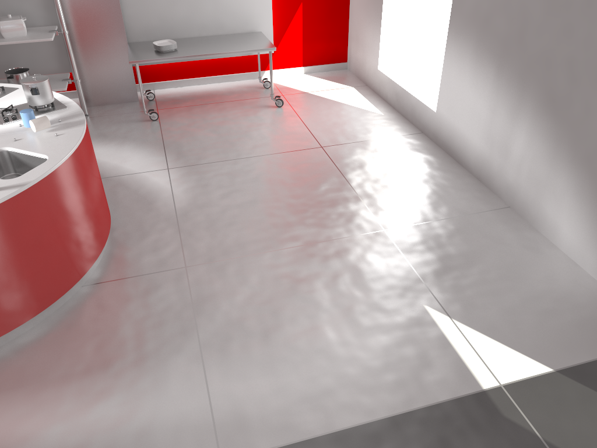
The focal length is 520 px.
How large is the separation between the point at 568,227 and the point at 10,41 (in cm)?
522

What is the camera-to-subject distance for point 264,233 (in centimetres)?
392

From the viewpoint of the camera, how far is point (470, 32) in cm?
431

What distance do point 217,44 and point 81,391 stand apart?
4.18 m

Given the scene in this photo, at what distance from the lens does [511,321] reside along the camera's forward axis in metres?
3.14

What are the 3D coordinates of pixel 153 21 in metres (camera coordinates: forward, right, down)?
(5.83, -1.64, -2.28)

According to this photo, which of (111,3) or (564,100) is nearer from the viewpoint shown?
(564,100)

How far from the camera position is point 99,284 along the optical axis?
11.3ft

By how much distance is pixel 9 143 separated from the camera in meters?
3.23

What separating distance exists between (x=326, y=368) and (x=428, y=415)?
0.58 m

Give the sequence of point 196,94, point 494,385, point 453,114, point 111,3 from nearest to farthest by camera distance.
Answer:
point 494,385
point 453,114
point 111,3
point 196,94

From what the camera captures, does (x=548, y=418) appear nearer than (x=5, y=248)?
Yes

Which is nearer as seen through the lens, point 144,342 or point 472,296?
point 144,342

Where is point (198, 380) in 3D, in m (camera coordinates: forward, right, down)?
(2.80, -0.54, 0.85)

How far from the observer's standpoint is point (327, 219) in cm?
408

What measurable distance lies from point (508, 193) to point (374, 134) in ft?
5.36

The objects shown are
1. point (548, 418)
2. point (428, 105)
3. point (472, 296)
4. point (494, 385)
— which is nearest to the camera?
point (548, 418)

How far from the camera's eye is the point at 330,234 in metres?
3.90

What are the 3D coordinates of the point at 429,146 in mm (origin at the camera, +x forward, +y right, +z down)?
(5122, 1297, -771)

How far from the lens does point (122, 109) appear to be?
19.7 ft

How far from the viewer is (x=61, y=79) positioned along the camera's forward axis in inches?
222

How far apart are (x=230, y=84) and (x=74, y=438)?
5.03 metres

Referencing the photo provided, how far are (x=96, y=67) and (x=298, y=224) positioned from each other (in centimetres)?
343
